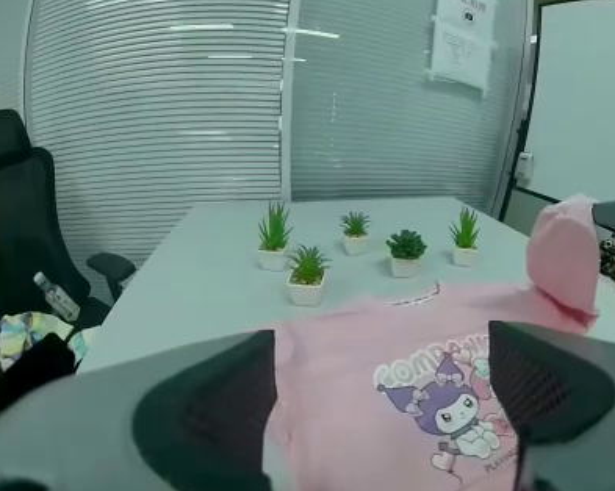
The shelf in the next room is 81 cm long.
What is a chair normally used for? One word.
Sitting

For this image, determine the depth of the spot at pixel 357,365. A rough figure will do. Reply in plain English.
About 272 mm from the camera.

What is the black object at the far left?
An office chair

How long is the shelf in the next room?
The shelf is 81 cm long.

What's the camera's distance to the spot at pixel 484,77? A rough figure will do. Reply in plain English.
The depth is 669 mm.

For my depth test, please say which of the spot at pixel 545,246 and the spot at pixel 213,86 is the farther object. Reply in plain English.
It would be the spot at pixel 213,86.

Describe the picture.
A pink cartoon-print shirt lies on a pale table with five small potted plants, in a room with blinds behind glass, and dark gripper jaws show in the foreground.

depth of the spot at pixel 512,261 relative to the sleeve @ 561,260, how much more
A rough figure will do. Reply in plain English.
Just about 221 mm.

